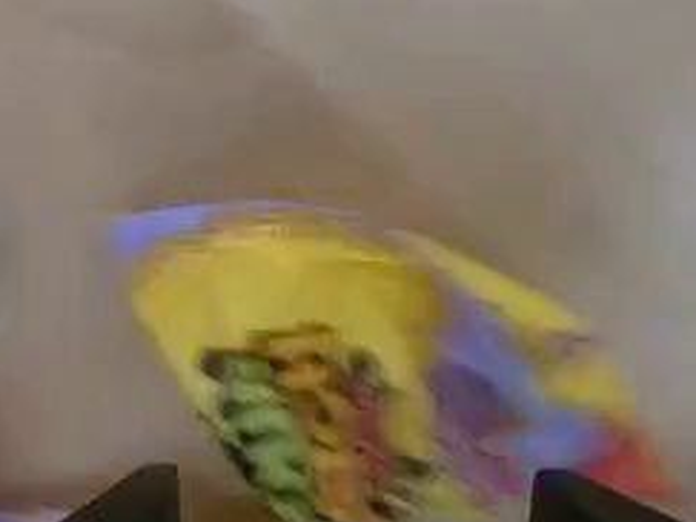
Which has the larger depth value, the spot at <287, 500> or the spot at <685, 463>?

the spot at <685, 463>

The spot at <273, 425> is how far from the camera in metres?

0.127 metres

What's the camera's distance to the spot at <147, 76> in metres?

0.138 metres

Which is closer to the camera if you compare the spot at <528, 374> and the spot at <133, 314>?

the spot at <528, 374>

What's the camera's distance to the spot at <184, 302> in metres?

0.132 metres

